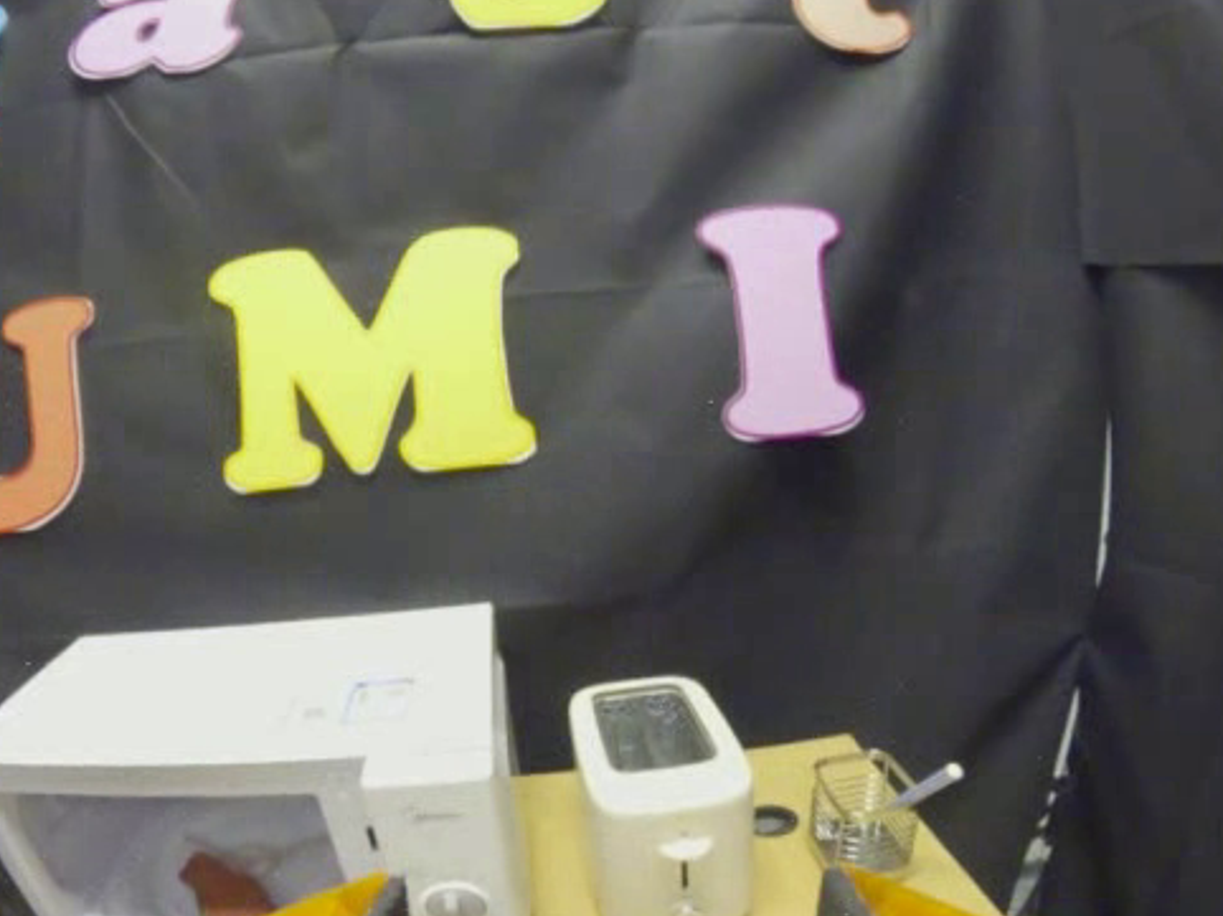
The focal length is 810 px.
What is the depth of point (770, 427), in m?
0.903
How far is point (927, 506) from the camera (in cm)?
94.9
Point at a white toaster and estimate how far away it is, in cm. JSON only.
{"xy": [655, 752], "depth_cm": 64.6}
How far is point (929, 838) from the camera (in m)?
0.711
